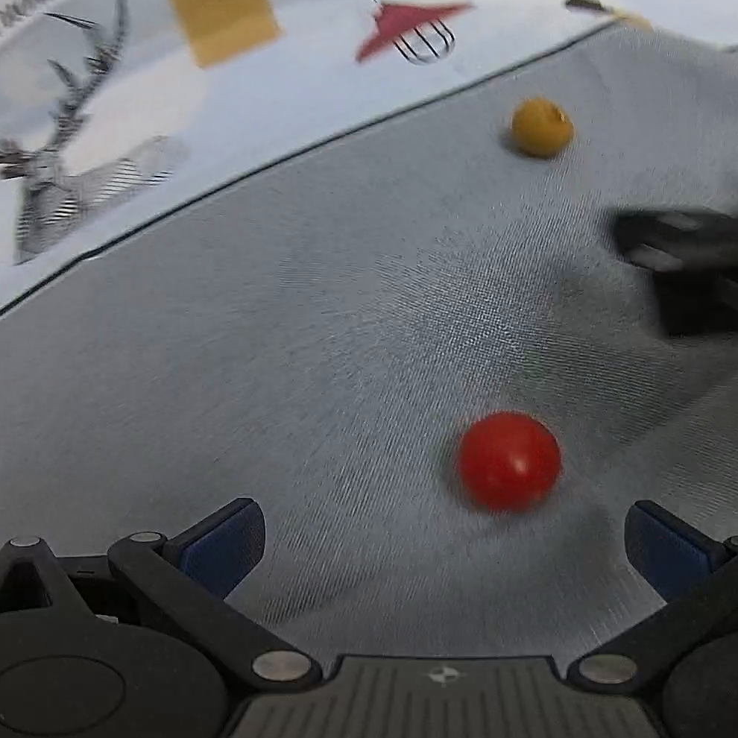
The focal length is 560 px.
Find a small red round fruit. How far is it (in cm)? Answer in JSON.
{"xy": [510, 462], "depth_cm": 15.4}
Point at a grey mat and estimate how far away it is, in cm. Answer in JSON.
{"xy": [316, 349], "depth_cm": 19.8}
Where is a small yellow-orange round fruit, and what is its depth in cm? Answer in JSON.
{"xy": [541, 127], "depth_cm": 22.8}
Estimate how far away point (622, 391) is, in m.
0.183
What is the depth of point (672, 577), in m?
0.108
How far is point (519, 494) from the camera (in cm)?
15.6
